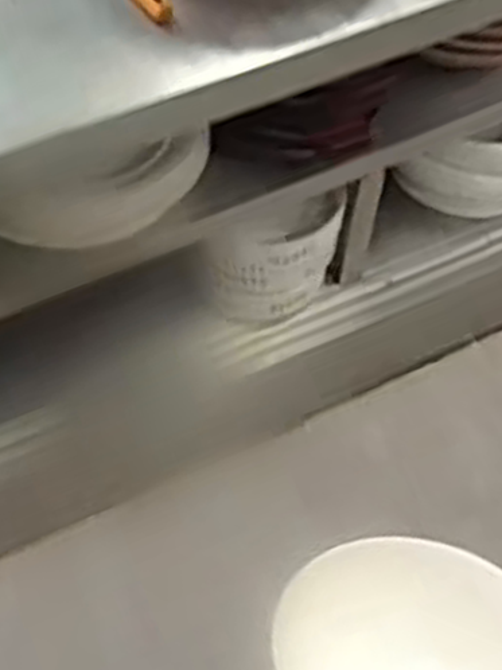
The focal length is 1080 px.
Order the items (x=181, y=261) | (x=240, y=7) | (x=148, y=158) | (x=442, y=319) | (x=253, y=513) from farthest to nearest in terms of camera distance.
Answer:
(x=442, y=319) → (x=253, y=513) → (x=181, y=261) → (x=148, y=158) → (x=240, y=7)

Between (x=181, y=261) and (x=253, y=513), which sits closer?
(x=181, y=261)

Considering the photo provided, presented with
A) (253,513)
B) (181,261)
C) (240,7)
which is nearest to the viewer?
(240,7)

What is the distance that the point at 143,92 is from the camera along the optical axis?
103.6 centimetres

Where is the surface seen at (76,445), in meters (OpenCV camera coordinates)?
(-0.248, 0.156, 1.548)

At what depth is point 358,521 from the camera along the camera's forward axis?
5.628 ft

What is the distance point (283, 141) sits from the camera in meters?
1.330

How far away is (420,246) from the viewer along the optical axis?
175.2cm

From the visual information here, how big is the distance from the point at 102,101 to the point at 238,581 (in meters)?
0.820

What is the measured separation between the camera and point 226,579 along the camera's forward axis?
1.601 m

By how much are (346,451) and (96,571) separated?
1.415 feet

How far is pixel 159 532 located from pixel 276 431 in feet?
0.770

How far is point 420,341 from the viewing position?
1820 mm

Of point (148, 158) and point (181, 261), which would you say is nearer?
point (148, 158)

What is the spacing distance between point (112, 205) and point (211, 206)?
0.131m

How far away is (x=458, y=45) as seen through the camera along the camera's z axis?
1.463 meters

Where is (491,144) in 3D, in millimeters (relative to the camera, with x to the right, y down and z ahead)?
(376, -300, 1728)

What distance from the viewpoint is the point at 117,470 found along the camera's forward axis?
5.143 feet

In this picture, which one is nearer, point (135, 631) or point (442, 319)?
point (135, 631)

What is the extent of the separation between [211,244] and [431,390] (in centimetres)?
55.6

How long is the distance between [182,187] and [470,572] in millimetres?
854

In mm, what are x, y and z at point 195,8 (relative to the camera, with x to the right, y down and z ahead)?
(-55, -338, 1095)

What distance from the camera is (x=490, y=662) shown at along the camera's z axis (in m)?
0.547
